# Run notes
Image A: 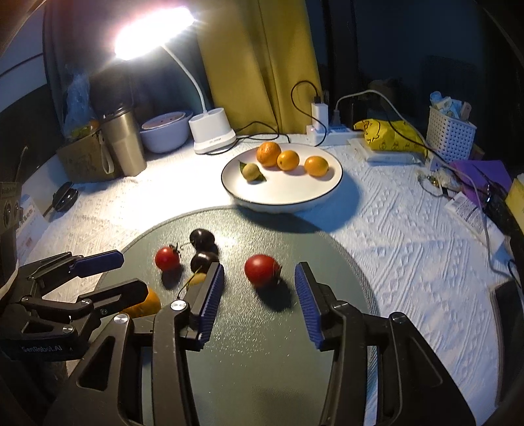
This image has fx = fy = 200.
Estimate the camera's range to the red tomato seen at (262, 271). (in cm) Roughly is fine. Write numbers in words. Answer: Seventeen centimetres
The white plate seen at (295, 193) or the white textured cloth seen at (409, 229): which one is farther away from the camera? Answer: The white plate
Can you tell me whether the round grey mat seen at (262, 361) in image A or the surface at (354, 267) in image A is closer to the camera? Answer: The round grey mat seen at (262, 361) in image A
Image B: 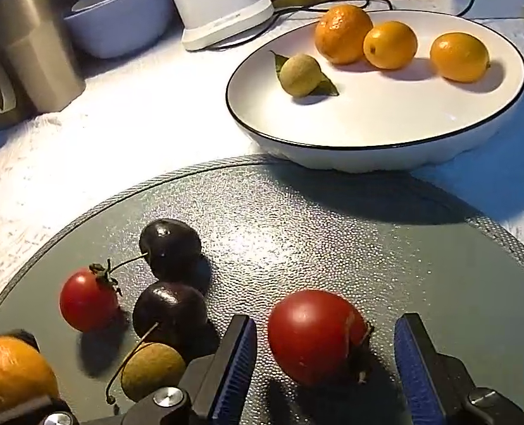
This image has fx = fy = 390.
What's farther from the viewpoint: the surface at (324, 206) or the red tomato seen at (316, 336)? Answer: The surface at (324, 206)
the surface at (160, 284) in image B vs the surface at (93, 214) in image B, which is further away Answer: The surface at (93, 214) in image B
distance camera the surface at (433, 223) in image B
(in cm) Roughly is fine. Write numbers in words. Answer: Fifteen centimetres
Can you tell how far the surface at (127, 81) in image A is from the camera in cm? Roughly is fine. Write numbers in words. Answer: Thirty-nine centimetres
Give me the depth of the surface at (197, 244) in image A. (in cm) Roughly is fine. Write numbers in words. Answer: Twenty-one centimetres
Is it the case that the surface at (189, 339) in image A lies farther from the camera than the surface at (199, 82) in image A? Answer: No
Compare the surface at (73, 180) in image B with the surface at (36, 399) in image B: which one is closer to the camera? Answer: The surface at (36, 399) in image B
